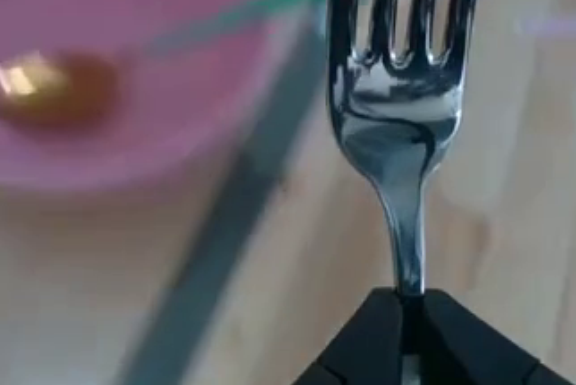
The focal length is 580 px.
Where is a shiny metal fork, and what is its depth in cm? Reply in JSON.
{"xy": [396, 88], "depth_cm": 9.8}
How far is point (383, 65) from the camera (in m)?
0.098
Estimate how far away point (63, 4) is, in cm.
26.5
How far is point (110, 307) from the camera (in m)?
0.241
